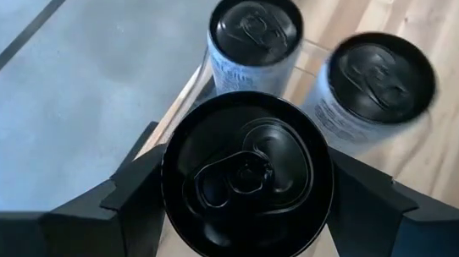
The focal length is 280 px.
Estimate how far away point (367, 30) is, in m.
0.34
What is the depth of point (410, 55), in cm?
14.6
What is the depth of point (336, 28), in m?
0.34
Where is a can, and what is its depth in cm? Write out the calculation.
Location: (256, 32)
Opposite edges: (207, 39), (300, 43)
Size in the image = sqrt((300 - 207)**2 + (43 - 39)**2) = 93 px
True size ~ 5.3 cm
Distance from the camera = focal length * true size / size in the image = 280 * 5.3 / 93 = 16.0 cm
